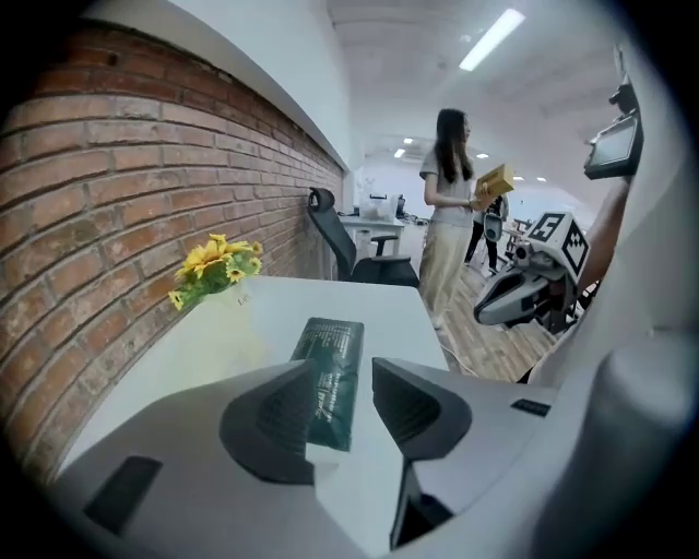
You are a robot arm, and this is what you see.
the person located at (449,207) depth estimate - 89 cm
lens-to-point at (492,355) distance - 100 cm
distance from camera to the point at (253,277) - 49 cm
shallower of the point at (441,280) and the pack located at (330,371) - the pack located at (330,371)
